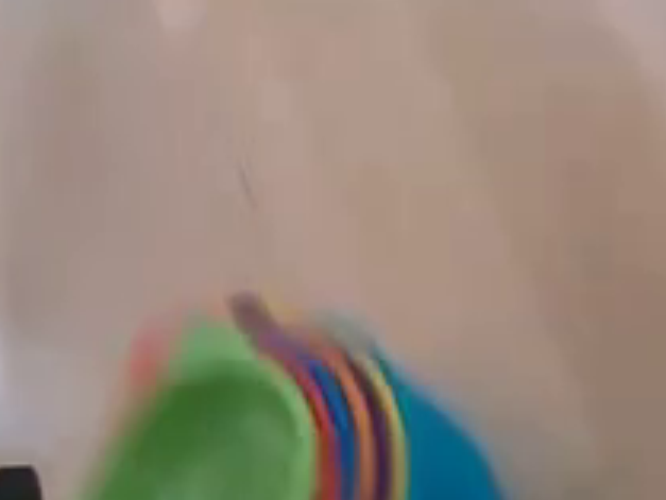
[request] When you look at this picture and think about how far things are from the camera, which would you say is nearer, the surface at <635, 364> or the surface at <129, 262>?
[reply] surface at <635, 364>
[request] When you look at this picture and think about how far things are from the camera, which would you say is nearer, the surface at <186, 253> or the surface at <58, 90>?
[reply] surface at <186, 253>
[request] When you look at this picture and think about how far things are from the camera, which would you say is nearer, the surface at <552, 393> or the surface at <148, 272>?
[reply] surface at <552, 393>
